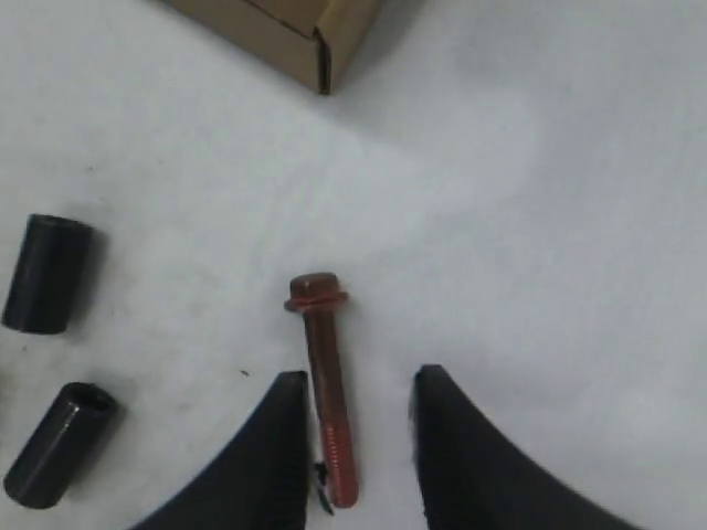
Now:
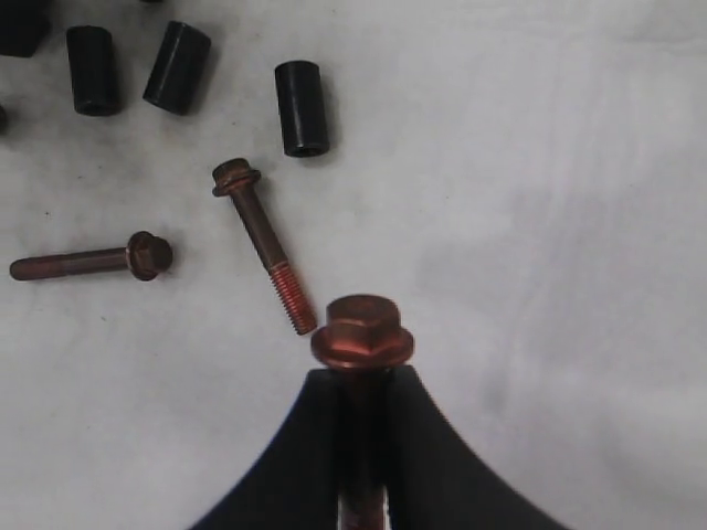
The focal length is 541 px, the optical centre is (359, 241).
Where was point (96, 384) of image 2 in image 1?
out of view
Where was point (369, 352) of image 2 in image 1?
moved
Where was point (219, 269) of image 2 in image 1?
out of view
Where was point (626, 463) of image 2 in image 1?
out of view
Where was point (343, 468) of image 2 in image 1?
on the gripper
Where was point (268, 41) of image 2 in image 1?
[178, 426]
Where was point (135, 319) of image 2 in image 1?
out of view
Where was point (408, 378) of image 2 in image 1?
on the gripper
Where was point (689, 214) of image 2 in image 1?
out of view
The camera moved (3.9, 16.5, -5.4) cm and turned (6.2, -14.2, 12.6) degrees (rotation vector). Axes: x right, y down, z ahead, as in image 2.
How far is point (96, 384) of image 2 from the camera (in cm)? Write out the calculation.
Same point in image 1: out of view, so can't triangulate
Estimated depth ≈ 23.7 cm
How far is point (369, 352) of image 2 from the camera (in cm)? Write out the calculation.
Same point in image 1: it moved, so can't triangulate
Estimated depth ≈ 9.5 cm
